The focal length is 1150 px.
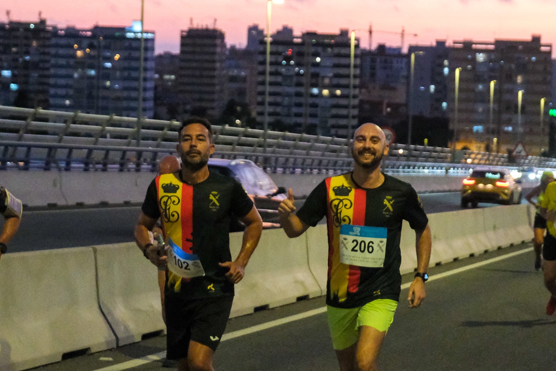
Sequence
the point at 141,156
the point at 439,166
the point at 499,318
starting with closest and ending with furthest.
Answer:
the point at 499,318 < the point at 141,156 < the point at 439,166

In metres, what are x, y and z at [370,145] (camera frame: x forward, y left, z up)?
(6.21, -0.50, 0.22)

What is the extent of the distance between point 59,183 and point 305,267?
16268 millimetres

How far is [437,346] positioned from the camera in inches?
425

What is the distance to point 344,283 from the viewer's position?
6340 mm

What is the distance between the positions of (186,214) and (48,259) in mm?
3518

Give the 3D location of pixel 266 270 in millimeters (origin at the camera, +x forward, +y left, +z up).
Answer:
(13484, 134, -992)

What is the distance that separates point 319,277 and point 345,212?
8.56 meters

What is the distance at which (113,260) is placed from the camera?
34.6 feet

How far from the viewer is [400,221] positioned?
641cm

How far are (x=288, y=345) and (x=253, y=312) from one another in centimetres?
230

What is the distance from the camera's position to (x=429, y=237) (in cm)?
660

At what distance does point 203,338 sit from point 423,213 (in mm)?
1476

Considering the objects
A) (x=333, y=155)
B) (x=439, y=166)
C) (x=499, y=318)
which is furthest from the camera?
(x=439, y=166)

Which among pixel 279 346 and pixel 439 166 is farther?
pixel 439 166

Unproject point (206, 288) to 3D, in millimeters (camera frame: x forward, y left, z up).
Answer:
(6287, 391, -561)

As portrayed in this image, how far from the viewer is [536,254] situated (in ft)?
58.7

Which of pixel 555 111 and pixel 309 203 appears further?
pixel 555 111

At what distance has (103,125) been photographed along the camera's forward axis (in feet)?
133

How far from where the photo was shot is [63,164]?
37.4m

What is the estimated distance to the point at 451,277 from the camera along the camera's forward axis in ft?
58.6

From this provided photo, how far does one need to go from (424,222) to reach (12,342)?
3827 mm

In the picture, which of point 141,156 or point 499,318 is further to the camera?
point 141,156
